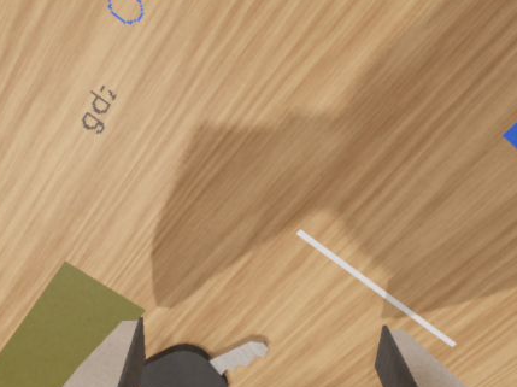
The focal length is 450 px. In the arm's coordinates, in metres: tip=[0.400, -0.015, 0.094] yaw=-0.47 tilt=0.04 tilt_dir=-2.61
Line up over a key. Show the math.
Key: at (194, 376)
Where the gripper would land: (258, 305)
Error right in the image: about -0.019 m
Error up in the image: about -0.027 m
Image right, in the arm's axes = (cos(yaw), sin(yaw)) = (cos(-0.47), sin(-0.47)) = (0.892, -0.453)
Image up, in the arm's axes = (-sin(yaw), cos(yaw)) = (0.453, 0.892)
Move = error right * image right + error up * image up = -0.019 * (0.892, -0.453) + (-0.027) * (0.453, 0.892) = (-0.029, -0.015) m
Target = tip + move = (0.400, -0.015) + (-0.029, -0.015) = (0.371, -0.030) m
Distance to move = sqrt((-0.029)^2 + (-0.015)^2) = 0.033 m
Lined up already (within 0.02 m)? 0.033 >= 0.02, so no
